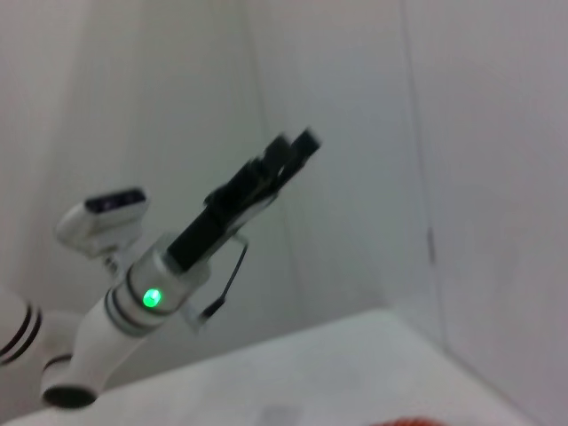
[INFO] camera depth of the green light: 19.8 inches
